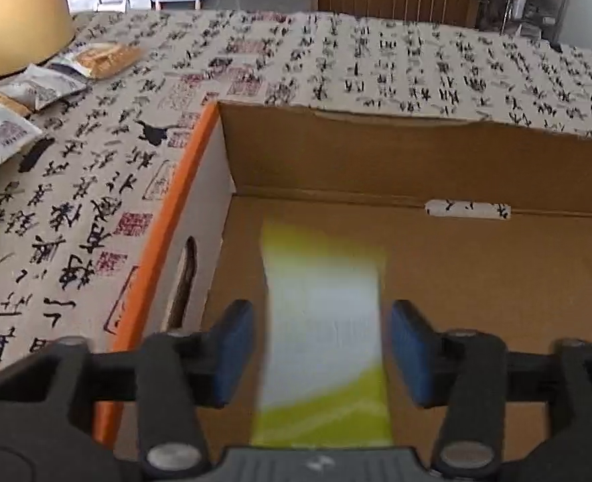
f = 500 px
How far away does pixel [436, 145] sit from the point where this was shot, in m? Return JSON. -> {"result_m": 0.285}
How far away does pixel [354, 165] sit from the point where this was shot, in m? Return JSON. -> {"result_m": 0.302}
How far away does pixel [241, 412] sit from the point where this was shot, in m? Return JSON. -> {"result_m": 0.222}
